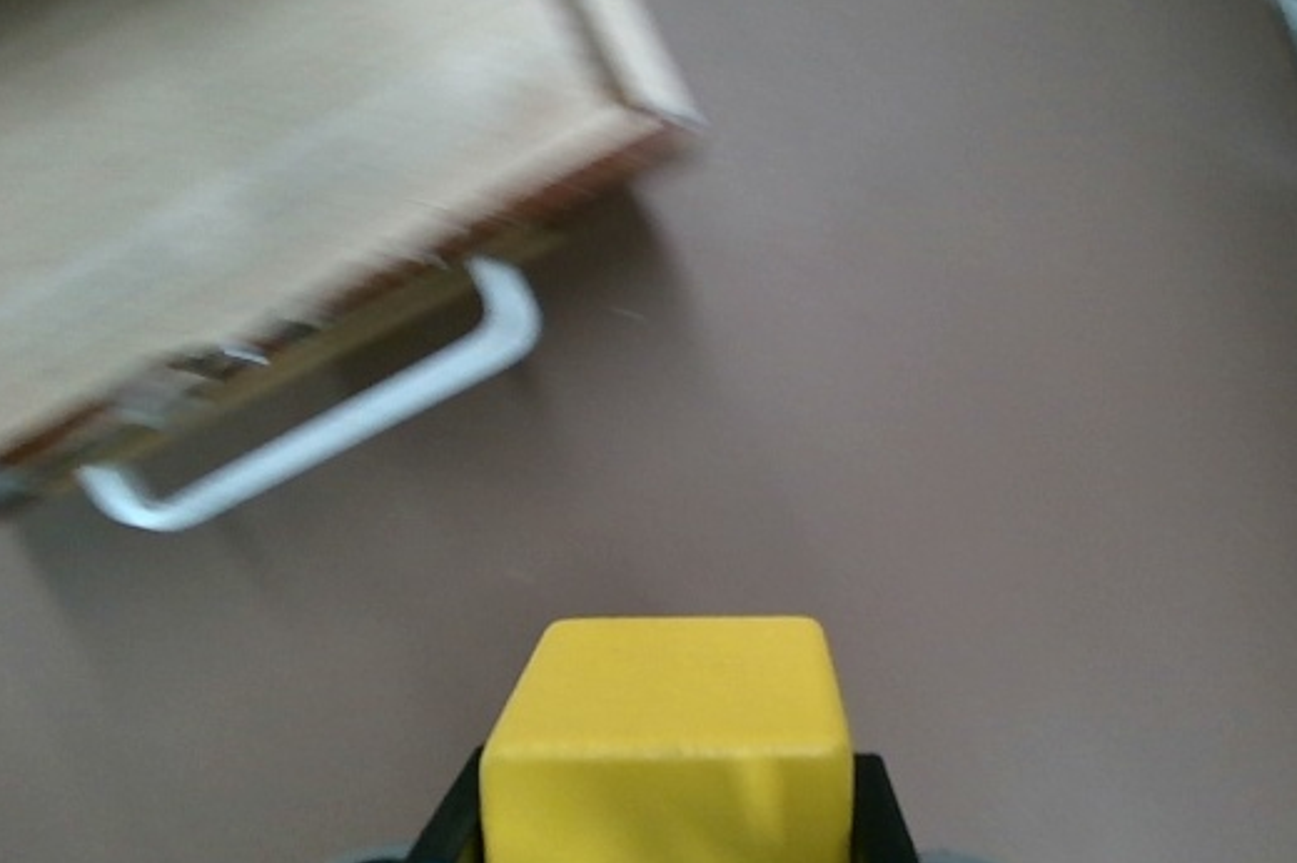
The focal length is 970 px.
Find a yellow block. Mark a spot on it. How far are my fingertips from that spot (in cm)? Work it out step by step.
Where the fingertips would meet: at (686, 804), depth ≈ 16.4 cm
Yellow block: at (669, 759), depth ≈ 12.8 cm
Ahead = object depth - fingertip depth = 12.8 - 16.4 = -3.6 cm
Right of the fingertips ≈ 0.0 cm
Down from the fingertips ≈ -1.9 cm
Total distance = √(ahead² + right² + down²) = √((-3.6)² + 0.0² + (-1.9)²) = 4.1 cm
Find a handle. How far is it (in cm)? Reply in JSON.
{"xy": [512, 323], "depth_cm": 35.5}
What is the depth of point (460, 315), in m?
0.485
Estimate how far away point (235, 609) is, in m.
0.490
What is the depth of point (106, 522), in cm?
48.4
